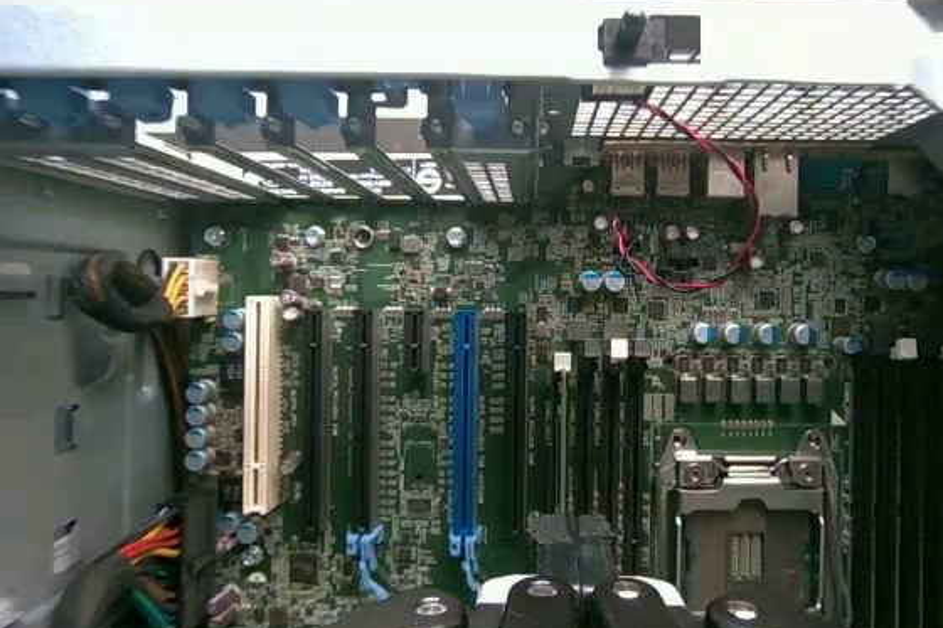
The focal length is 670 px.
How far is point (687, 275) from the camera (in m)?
0.277
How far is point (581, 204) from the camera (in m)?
0.277
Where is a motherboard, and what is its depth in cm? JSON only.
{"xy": [428, 383], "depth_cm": 27.6}
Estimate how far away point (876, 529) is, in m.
0.274
